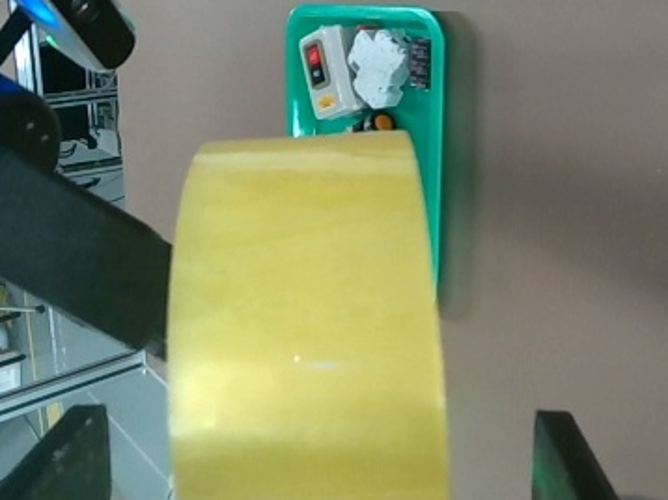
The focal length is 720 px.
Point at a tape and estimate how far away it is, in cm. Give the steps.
Pixel: (306, 403)
Endpoints: (170, 379), (440, 366)
Span in pixels = √((440 − 170)² + (379 − 366)²) = 270 px
Actual span ≈ 5.6 cm
Depth = focal length × actual span ÷ span in pixels = 720 × 5.6 ÷ 270 = 14.9 cm
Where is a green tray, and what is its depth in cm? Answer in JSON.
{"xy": [418, 114], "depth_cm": 77.5}
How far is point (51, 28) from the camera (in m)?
0.28
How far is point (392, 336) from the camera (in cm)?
15.3
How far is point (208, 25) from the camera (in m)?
1.10
